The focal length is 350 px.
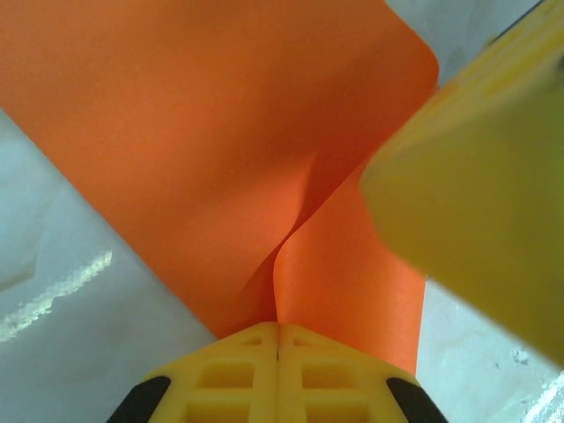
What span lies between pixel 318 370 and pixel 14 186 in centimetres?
7.7

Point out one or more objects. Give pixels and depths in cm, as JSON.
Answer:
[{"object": "sheet", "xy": [211, 132], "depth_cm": 8.7}]

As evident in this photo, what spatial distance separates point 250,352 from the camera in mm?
74

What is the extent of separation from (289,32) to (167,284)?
0.236 feet

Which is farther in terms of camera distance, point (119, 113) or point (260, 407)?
point (119, 113)

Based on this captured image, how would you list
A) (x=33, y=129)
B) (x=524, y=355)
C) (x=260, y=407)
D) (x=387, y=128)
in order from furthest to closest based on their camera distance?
(x=524, y=355)
(x=387, y=128)
(x=33, y=129)
(x=260, y=407)

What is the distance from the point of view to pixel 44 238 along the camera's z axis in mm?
78

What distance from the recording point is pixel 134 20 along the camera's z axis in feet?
0.260

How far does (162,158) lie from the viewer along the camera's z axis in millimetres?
84

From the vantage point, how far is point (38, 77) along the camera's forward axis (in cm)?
7.5

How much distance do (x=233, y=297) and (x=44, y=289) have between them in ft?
0.143

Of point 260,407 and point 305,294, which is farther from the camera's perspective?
point 305,294

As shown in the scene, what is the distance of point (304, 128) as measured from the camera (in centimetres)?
9.3

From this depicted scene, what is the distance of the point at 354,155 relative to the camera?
9.8 centimetres

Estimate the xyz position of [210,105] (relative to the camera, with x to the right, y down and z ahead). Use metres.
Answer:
(-0.016, -0.027, 0.086)

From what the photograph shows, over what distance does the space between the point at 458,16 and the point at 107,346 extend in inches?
5.43

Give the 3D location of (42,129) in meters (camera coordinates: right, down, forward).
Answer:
(-0.052, -0.019, 0.076)

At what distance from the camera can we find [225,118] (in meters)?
0.087
